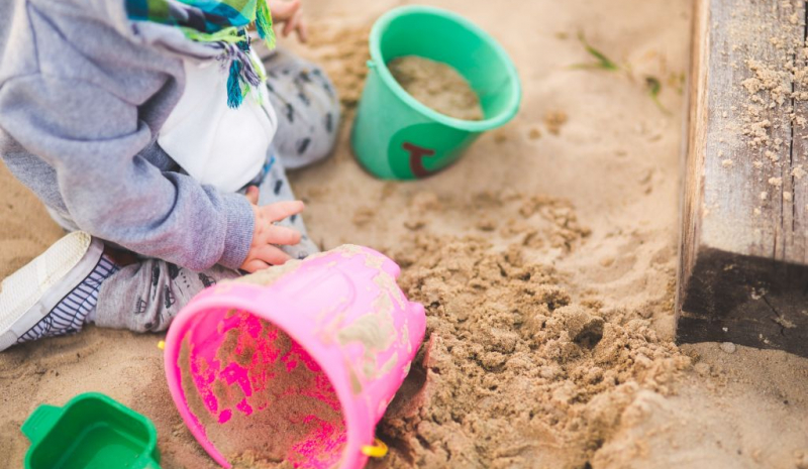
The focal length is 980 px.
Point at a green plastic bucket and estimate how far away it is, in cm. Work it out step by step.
Location: (412, 121)
Endpoints: (374, 173), (473, 24)
Size in pixels = sqrt((473 - 374)^2 + (173 - 24)^2) = 179 px
True size: about 18.5 cm
Distance = focal length * true size / size in pixels = 980 * 18.5 / 179 = 101.3 cm
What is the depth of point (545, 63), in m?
1.14
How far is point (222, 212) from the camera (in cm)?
82.6
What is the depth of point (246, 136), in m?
0.86
